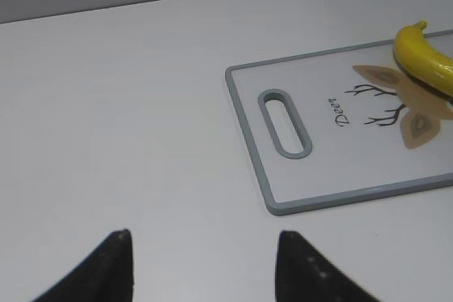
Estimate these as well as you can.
Sideways bump of the banana at pixel (425, 63) with the gripper: leading edge is left or right, camera view? Answer in JSON.
Answer:
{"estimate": "right"}
Would the horizontal pixel coordinate of the centre be larger than that of the cutting board at pixel (373, 130)? Answer in JSON.
Answer:
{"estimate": "no"}
